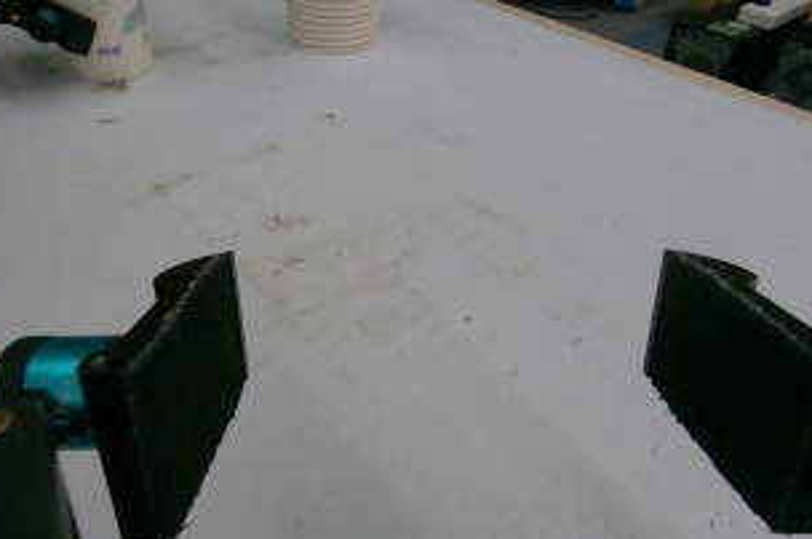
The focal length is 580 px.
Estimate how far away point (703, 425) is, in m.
0.10
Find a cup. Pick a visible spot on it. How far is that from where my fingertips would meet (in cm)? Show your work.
Where the fingertips would meet: pixel (446, 353), depth ≈ 11.2 cm
Cup: pixel (332, 33), depth ≈ 43.2 cm
Ahead = object depth − fingertip depth = 43.2 − 11.2 = 32.0 cm
Right of the fingertips ≈ -6.0 cm
Down from the fingertips ≈ -22.0 cm
Distance = √(ahead² + right² + down²) = √(32.0² + (-6.0)² + (-22.0)²) = 39.3 cm
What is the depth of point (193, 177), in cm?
31.1
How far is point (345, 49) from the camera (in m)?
0.44
